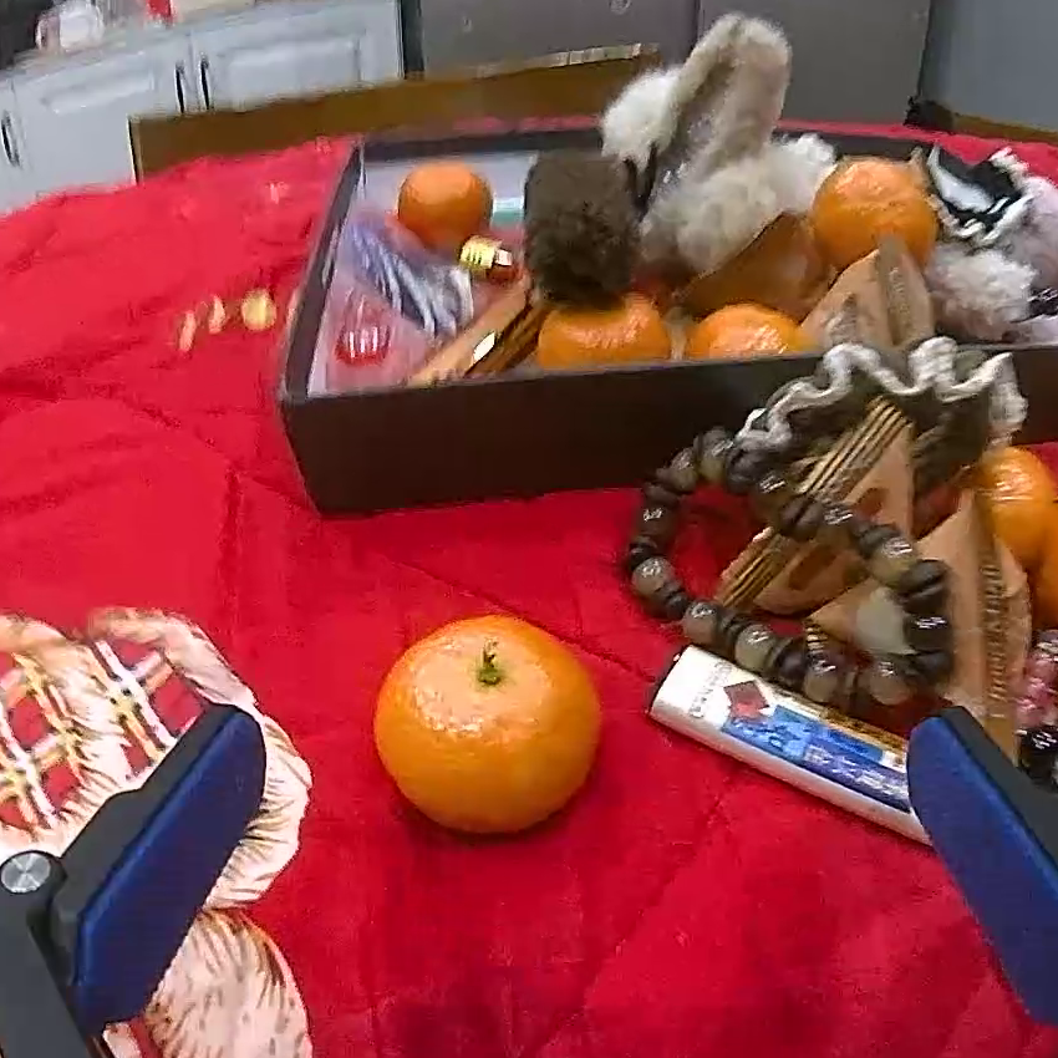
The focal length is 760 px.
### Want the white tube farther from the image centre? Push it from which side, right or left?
Left.

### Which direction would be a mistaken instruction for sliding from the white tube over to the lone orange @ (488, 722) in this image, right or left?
Right.

